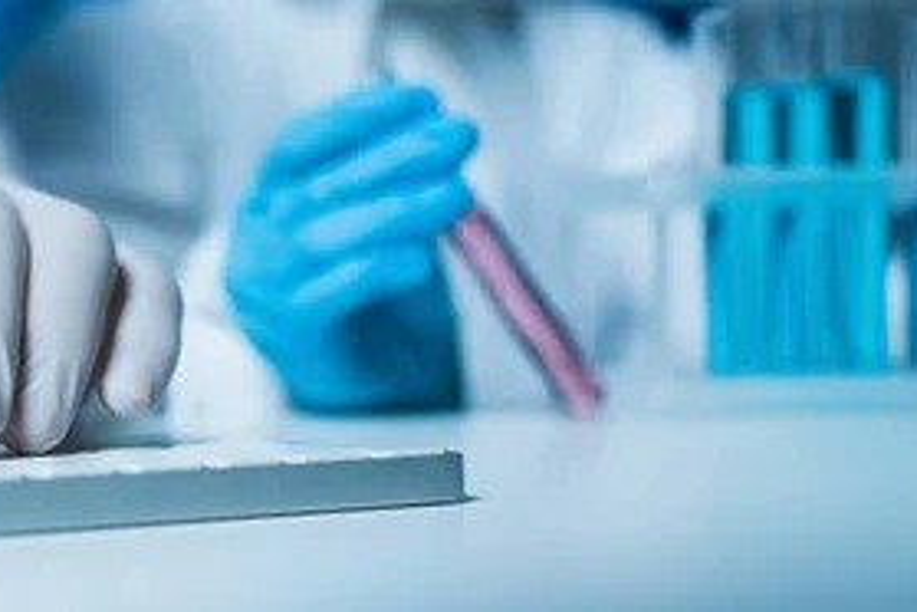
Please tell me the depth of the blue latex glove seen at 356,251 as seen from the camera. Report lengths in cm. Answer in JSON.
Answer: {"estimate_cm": 98.9}
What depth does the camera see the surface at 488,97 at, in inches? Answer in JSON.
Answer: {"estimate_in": 46.5}
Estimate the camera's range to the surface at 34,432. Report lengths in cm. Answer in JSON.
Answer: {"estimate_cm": 69.2}
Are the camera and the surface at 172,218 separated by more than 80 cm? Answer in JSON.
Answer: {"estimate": true}
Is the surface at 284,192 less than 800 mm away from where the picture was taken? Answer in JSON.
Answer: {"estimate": false}
